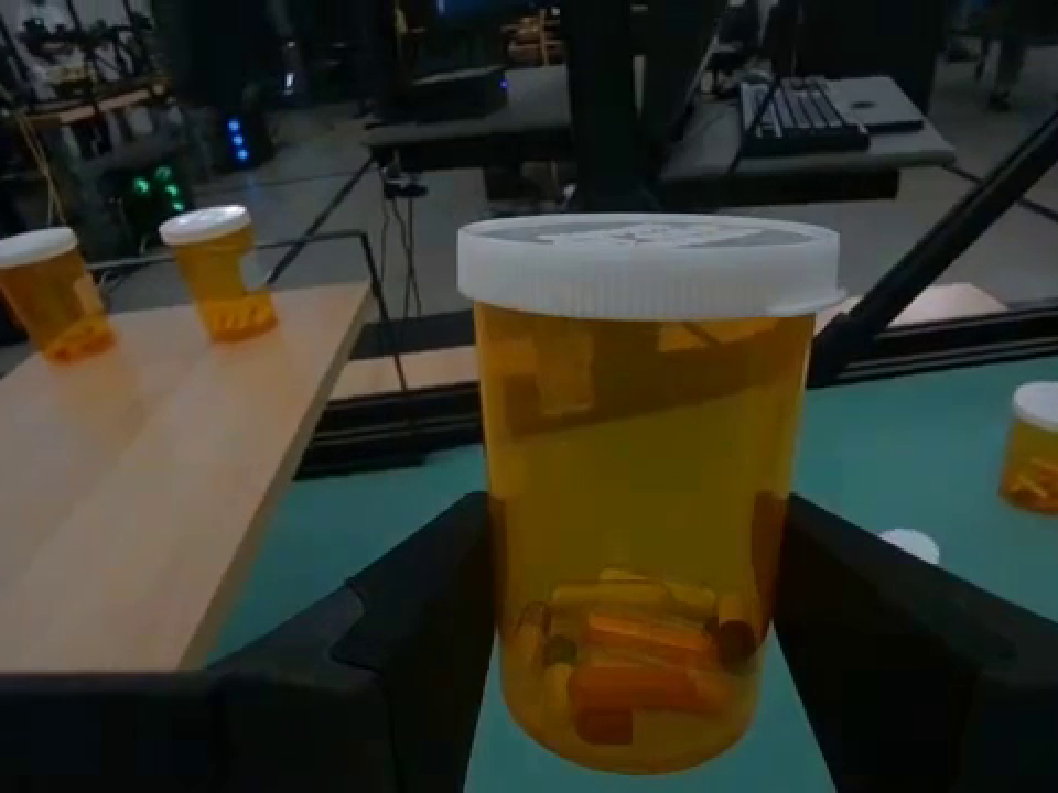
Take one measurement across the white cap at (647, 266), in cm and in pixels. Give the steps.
True size ≈ 4.0 cm
Edges: (459, 266), (836, 266)
Size in pixels = 836 − 459 = 377 px
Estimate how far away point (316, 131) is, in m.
5.036
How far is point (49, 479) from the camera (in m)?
0.293
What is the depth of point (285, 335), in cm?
39.6
